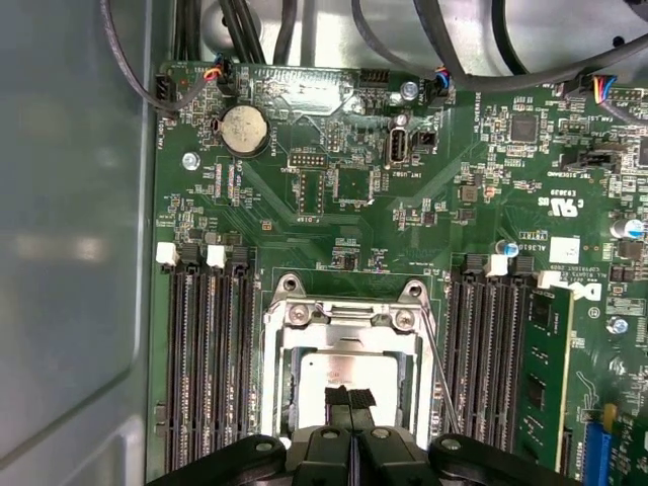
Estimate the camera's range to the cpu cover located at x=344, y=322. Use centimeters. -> 17.4 centimeters
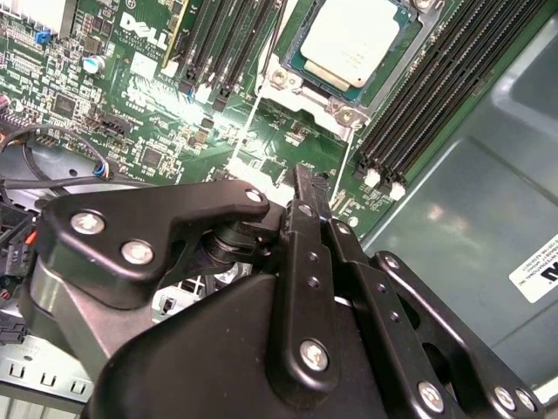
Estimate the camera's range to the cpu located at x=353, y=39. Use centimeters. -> 18.3 centimeters
